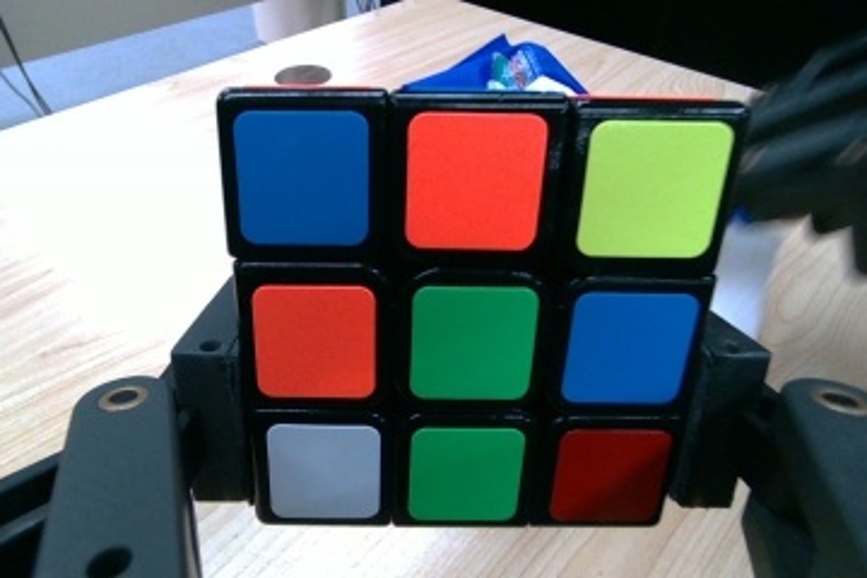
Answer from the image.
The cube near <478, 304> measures 1.6 centimeters across.
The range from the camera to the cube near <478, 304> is 6.8 centimeters.
